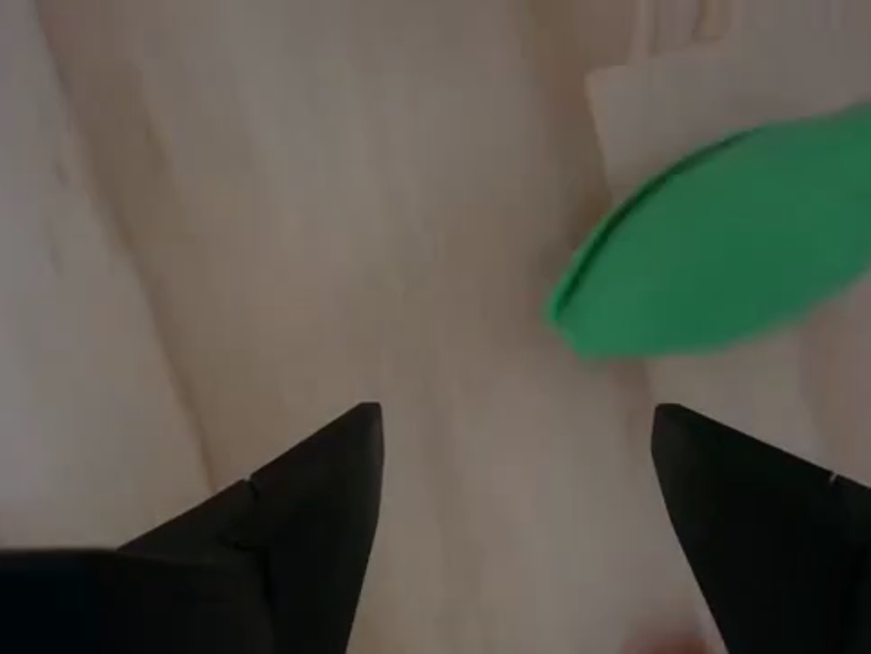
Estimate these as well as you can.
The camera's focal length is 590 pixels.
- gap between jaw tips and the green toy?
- Looks like 8.2 cm.
